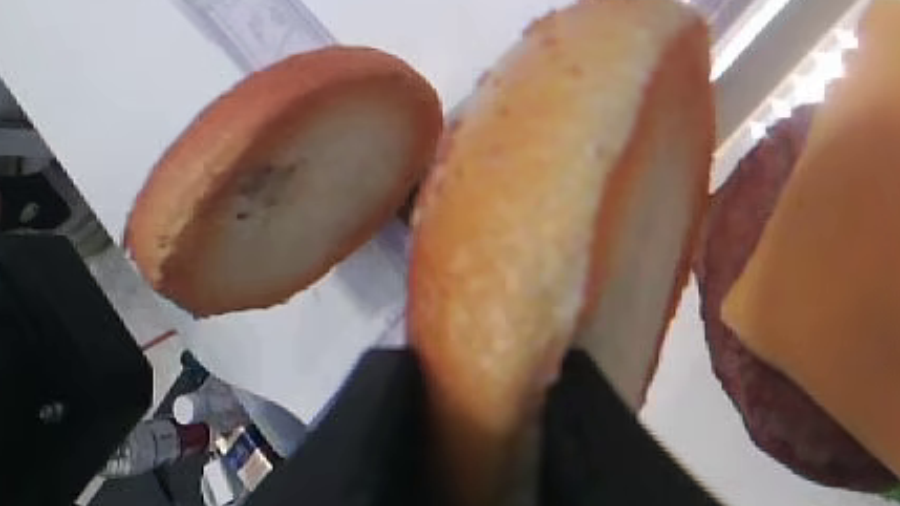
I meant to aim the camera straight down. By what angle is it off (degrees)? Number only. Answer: 33
